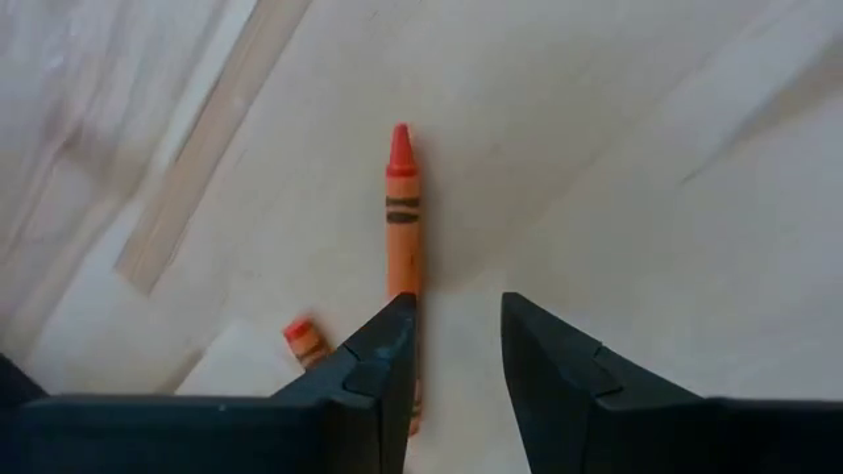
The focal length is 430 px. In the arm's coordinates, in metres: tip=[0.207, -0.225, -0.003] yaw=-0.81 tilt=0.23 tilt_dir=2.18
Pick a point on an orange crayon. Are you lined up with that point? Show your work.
Orange crayon: at (401, 225)
Where the gripper would land: (469, 297)
Offset right in the picture ≈ -0.017 m
Offset up in the picture ≈ 0.022 m
Picture right, in the arm's axes = (cos(yaw), sin(yaw)) = (cos(-0.81), sin(-0.81)) = (0.689, -0.724)
Picture up, in the arm's axes = (-sin(yaw), cos(yaw)) = (0.724, 0.689)
Move = offset right * picture right + offset up * picture up = -0.017 * (0.689, -0.724) + 0.022 * (0.724, 0.689) = (0.004, 0.027) m
New position = tip + move = (0.207, -0.225) + (0.004, 0.027) = (0.211, -0.198) m
Length of the move = sqrt(0.004^2 + 0.027^2) = 0.027 m
Lined up (within 0.02 m)? 0.027 >= 0.02, so no
